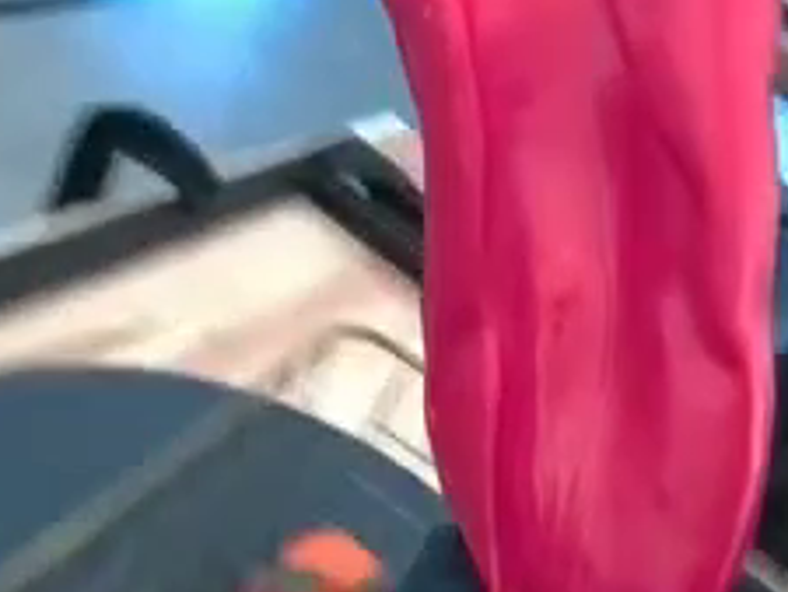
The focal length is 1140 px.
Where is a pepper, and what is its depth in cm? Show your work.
Location: (583, 229)
Endpoints: (425, 358), (772, 309)
Size in the image = sqrt((772 - 425)^2 + (358 - 309)^2) = 350 px
True size ≈ 2.6 cm
Distance = focal length * true size / size in the image = 1140 * 2.6 / 350 = 8.5 cm
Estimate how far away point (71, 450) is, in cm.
51.5
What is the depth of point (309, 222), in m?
0.763
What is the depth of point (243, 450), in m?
0.567
